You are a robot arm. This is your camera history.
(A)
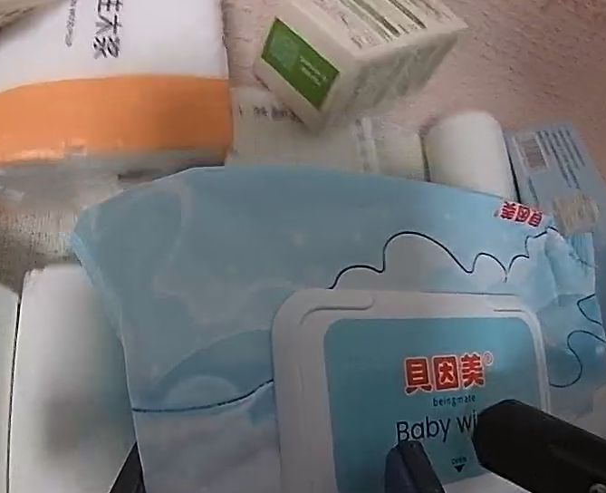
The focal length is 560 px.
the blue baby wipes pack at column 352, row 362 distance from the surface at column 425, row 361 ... 2.0 centimeters
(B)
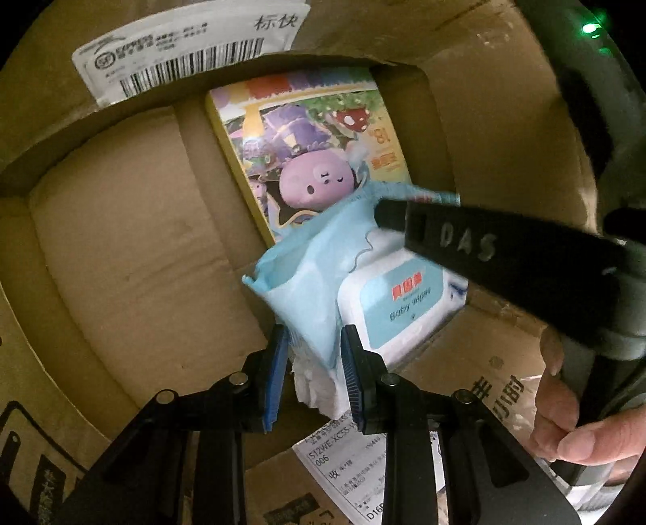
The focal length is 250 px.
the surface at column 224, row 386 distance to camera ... 7.3 centimeters
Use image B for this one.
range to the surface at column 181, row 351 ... 14.7 centimeters
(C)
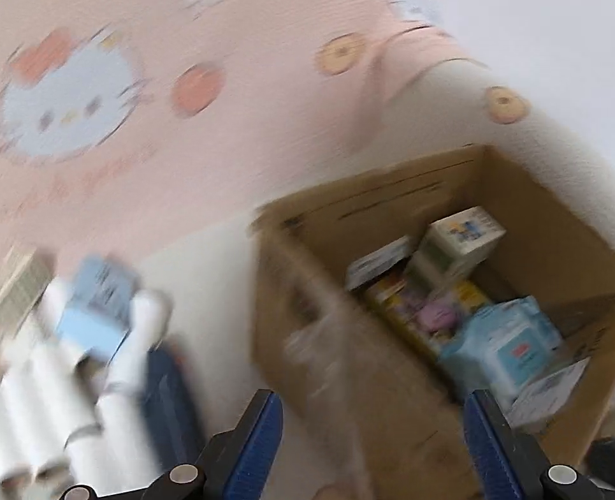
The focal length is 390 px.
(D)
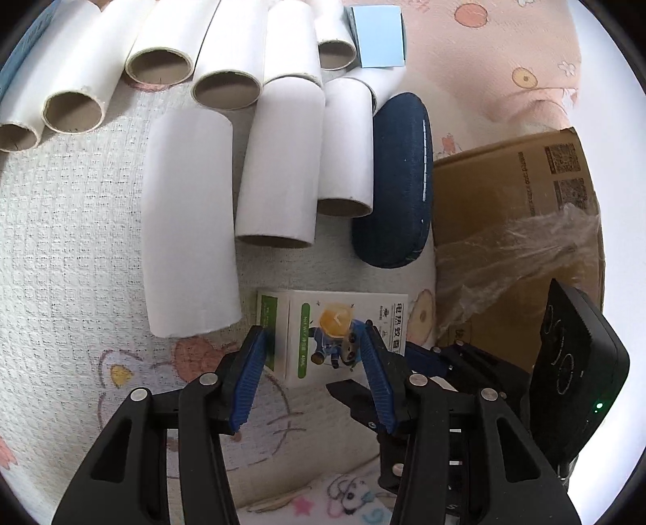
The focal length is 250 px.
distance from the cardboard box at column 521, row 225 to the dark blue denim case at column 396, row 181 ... 13.6 centimeters
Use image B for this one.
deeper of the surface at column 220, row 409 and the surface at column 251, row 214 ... the surface at column 251, row 214
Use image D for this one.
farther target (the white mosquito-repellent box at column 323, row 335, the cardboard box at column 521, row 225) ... the cardboard box
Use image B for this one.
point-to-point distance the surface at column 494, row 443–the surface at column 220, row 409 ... 8.4 centimeters
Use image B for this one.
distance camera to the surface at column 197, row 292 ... 14.8 centimeters
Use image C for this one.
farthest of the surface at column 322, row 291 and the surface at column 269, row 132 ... the surface at column 269, row 132
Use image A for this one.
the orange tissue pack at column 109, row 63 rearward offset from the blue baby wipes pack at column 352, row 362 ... 3.7 centimeters
